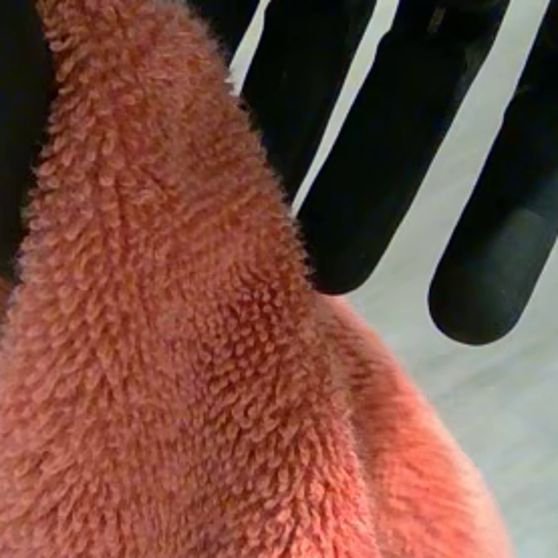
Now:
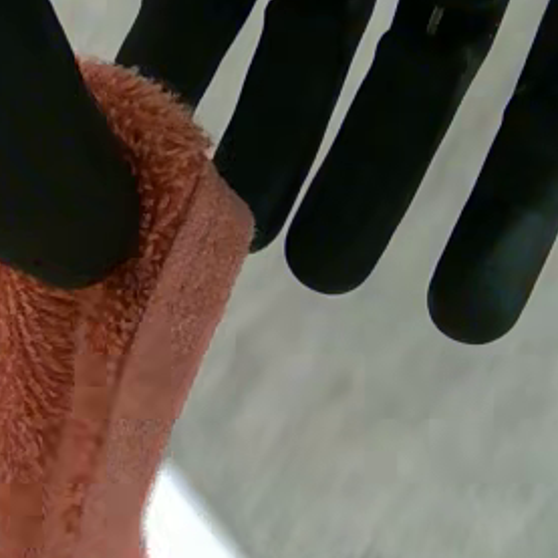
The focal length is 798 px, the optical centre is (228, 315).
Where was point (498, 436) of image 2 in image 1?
out of view
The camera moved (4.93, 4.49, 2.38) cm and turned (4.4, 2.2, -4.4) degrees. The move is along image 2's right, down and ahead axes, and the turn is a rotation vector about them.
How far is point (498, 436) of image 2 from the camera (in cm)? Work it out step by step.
In image 1: out of view, so can't triangulate
Depth ≈ 55.3 cm
